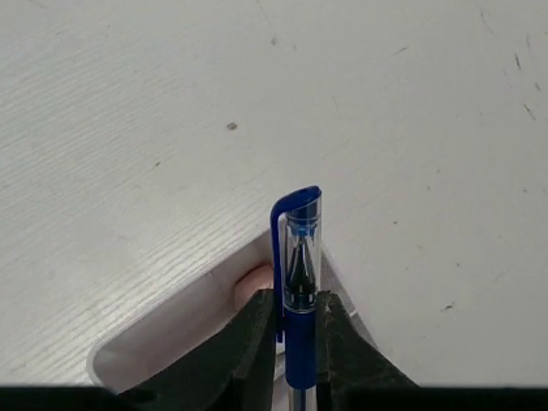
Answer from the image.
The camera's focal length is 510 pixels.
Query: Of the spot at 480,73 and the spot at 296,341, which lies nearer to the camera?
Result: spot at 296,341
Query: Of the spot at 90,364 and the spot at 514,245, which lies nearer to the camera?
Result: spot at 90,364
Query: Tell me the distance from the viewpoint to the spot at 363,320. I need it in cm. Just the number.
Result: 32
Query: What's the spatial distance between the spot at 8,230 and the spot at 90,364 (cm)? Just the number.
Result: 12
